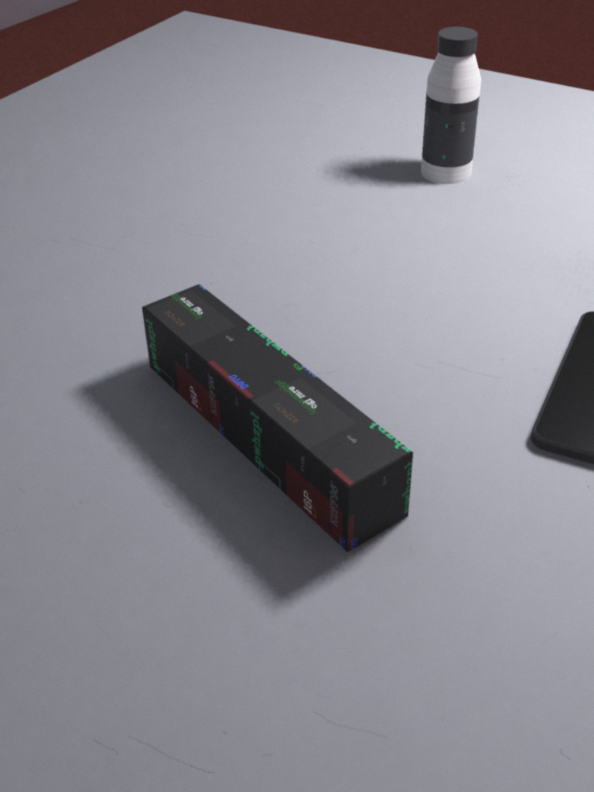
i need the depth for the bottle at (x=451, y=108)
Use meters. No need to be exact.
0.78
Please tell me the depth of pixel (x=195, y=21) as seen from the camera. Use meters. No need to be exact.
1.14
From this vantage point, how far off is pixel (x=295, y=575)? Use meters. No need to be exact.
0.50
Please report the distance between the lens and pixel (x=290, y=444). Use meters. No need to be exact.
0.51
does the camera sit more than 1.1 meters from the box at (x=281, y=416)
no
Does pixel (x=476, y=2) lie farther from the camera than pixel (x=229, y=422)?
yes
